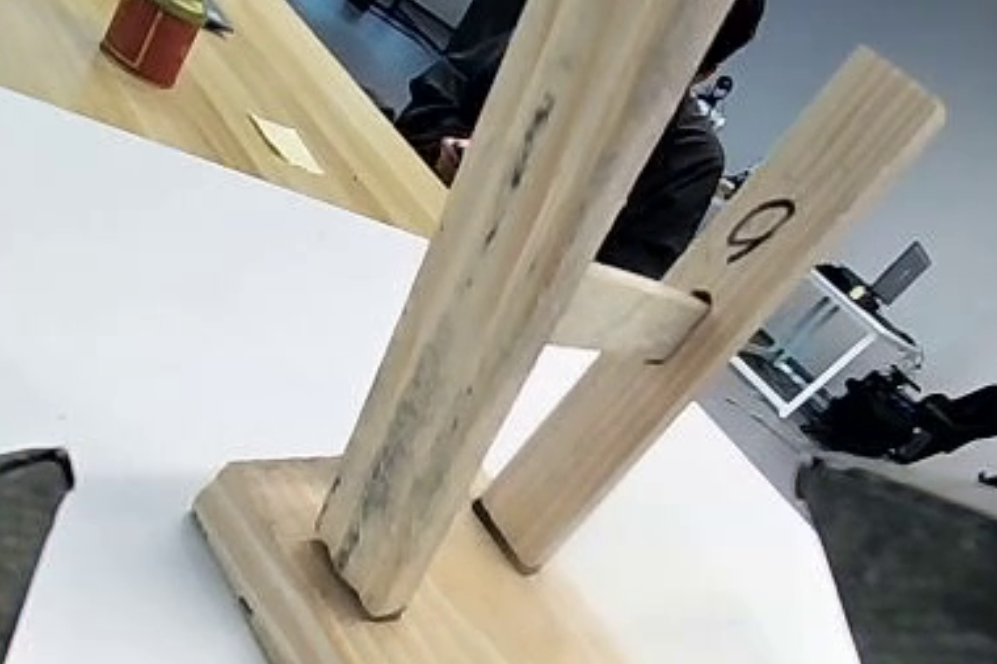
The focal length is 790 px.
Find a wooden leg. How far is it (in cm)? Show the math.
Position in the image: (867, 127)
Edges: (509, 548), (906, 80)
Size in pixels = sqrt((906 - 509)^2 + (548 - 80)^2) = 614 px
Real size: about 20.7 cm
Distance = focal length * real size / size in pixels = 790 * 20.7 / 614 = 26.6 cm
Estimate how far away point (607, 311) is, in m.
0.227
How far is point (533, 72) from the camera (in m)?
0.179
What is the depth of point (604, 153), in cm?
17.3
